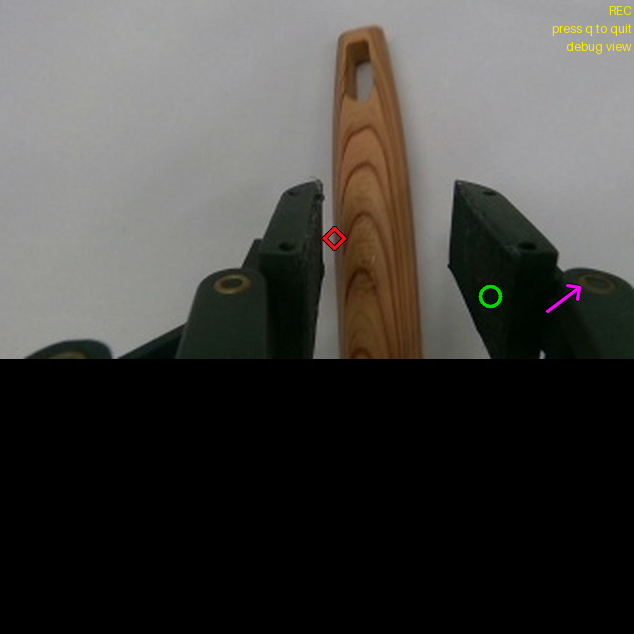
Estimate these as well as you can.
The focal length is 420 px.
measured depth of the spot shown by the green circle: 0.076 m
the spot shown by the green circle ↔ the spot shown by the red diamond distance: 0.041 m
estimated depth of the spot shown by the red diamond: 0.104 m
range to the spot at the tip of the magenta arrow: 0.064 m
